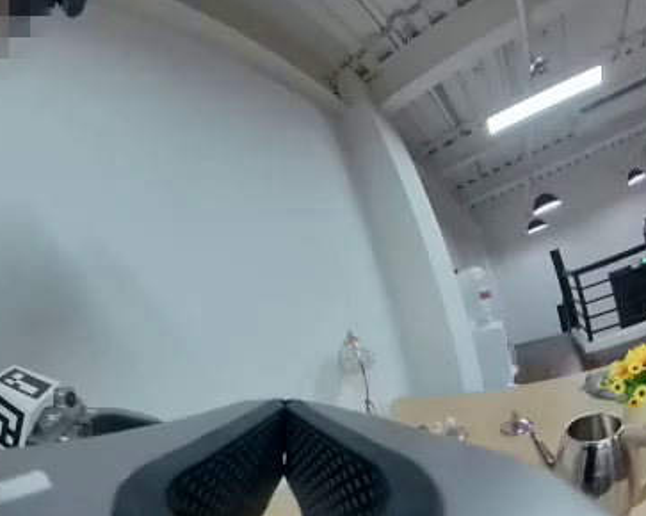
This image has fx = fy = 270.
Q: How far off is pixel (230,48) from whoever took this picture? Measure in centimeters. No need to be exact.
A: That's 116 centimeters.
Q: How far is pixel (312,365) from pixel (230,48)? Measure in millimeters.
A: That's roughly 1558 millimeters.
